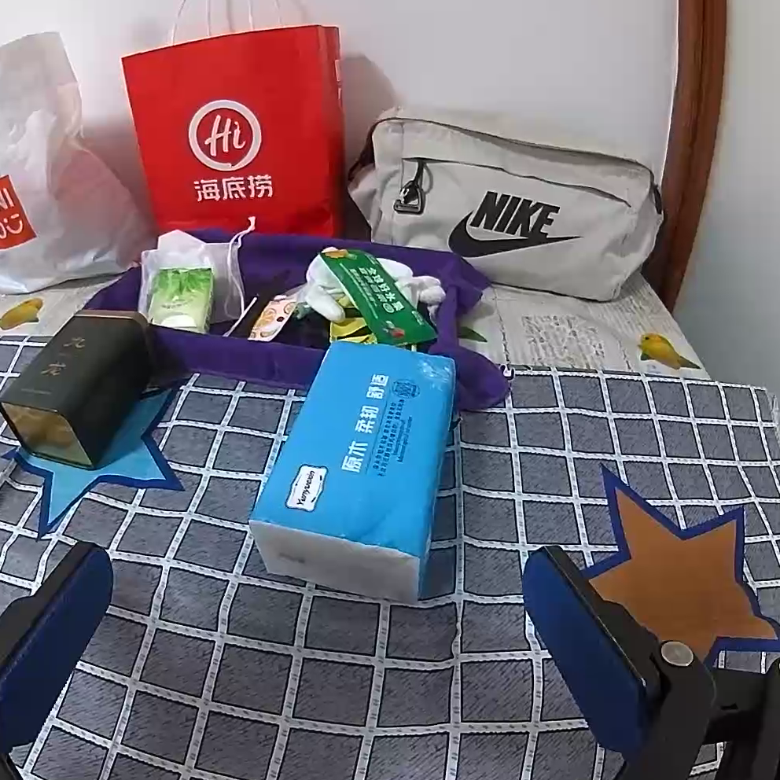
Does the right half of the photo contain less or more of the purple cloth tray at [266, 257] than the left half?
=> Less.
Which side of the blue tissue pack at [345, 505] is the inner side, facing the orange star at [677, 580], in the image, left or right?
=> Right.
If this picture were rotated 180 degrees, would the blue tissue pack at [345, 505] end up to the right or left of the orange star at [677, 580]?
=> Right.
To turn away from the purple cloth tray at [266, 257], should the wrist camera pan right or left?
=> Right.
